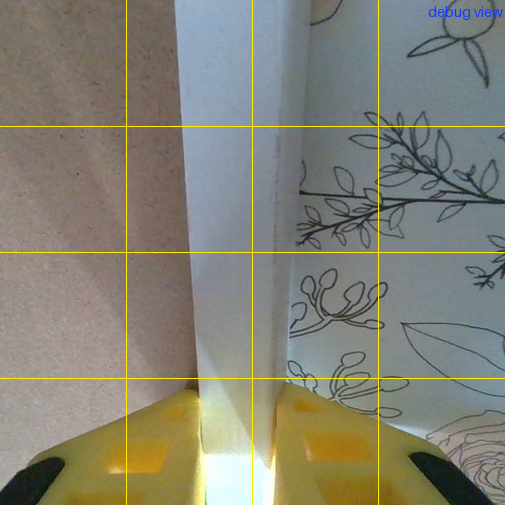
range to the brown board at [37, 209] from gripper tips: 7 cm
